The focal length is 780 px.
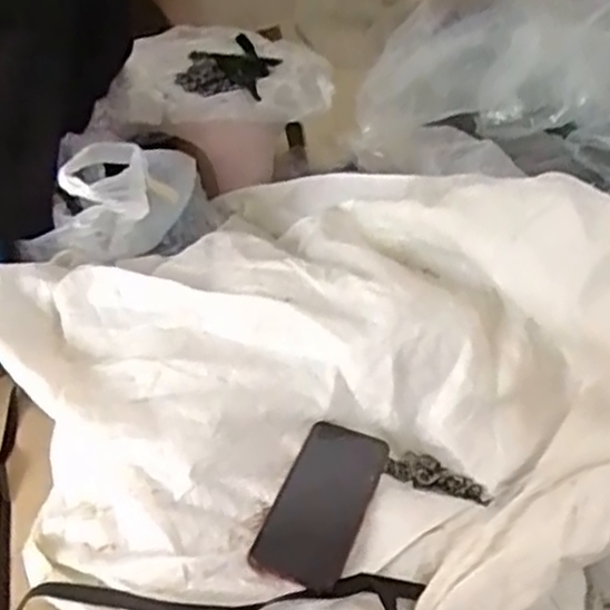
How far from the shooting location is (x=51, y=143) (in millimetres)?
1162

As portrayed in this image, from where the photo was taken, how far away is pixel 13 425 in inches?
36.84

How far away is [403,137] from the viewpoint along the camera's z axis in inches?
48.65

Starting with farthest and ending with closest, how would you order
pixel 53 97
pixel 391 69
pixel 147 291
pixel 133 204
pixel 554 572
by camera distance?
1. pixel 391 69
2. pixel 53 97
3. pixel 133 204
4. pixel 147 291
5. pixel 554 572

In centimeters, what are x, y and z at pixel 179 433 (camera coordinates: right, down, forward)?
(-11.2, 11.5, 70.3)

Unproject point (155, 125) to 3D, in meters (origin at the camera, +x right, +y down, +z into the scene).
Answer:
(-0.218, -0.262, 1.153)

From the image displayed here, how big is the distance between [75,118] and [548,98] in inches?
29.53

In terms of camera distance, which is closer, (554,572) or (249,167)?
(554,572)

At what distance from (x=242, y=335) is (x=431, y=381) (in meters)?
0.197

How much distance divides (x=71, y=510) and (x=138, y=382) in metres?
0.131

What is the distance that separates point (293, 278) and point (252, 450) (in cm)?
18.8

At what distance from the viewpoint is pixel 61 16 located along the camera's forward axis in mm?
862

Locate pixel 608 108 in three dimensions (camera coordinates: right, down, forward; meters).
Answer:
(0.468, -0.303, 1.201)

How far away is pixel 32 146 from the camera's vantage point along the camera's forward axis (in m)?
1.166

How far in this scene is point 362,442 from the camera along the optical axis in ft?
2.410

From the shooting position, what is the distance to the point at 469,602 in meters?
0.600

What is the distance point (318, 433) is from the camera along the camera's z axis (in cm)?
74.2

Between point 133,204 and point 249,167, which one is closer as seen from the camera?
point 133,204

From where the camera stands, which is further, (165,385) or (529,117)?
(529,117)

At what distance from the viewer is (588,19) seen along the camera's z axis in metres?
1.258

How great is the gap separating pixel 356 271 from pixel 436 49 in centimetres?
61.1

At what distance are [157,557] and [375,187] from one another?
0.617 meters

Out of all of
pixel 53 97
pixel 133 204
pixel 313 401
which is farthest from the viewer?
pixel 53 97
